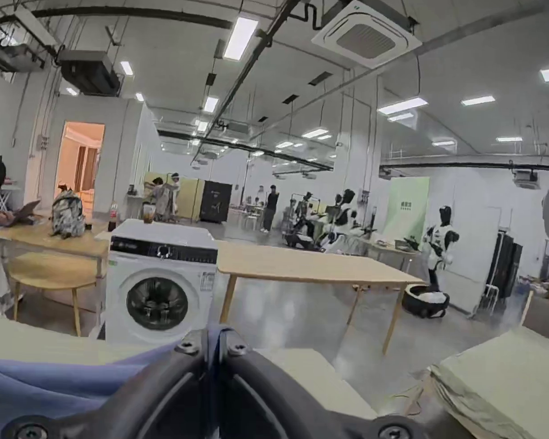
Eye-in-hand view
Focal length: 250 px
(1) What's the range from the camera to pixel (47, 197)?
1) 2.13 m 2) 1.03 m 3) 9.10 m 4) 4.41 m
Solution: 4
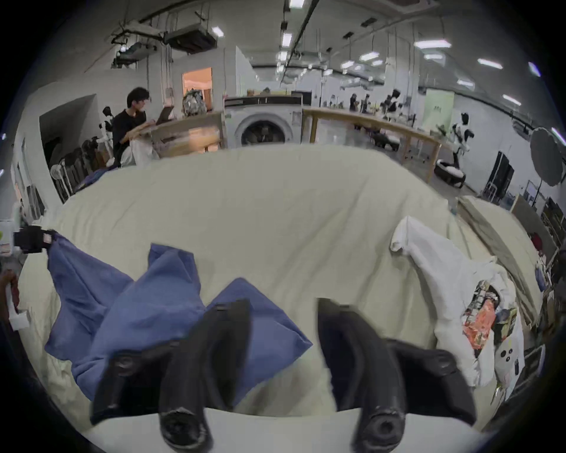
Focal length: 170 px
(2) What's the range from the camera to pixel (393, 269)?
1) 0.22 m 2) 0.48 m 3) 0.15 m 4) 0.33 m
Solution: 1
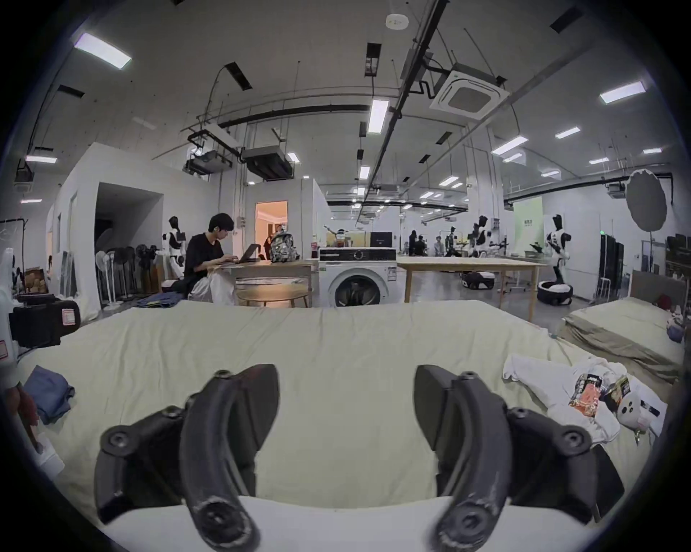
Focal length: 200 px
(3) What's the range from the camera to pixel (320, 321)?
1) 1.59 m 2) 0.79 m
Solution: 2
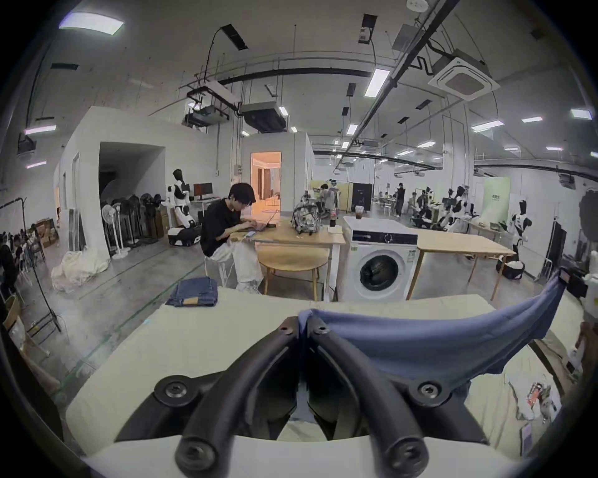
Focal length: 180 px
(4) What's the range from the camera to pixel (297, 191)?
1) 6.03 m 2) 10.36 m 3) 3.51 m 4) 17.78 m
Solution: 1
